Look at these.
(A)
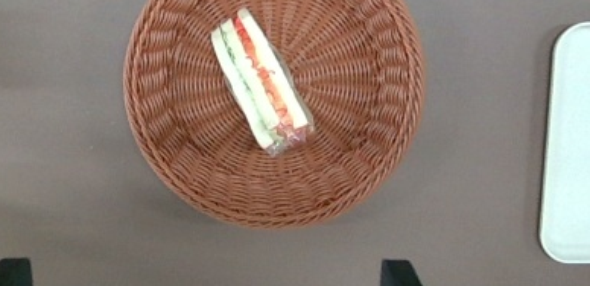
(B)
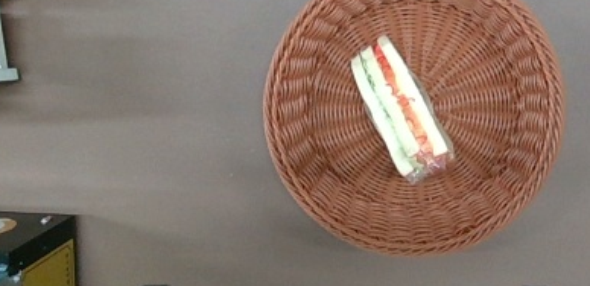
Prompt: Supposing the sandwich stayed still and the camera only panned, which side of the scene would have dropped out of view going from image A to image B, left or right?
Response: Right.

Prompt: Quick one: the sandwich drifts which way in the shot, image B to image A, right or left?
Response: Left.

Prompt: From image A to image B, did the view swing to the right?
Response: No.

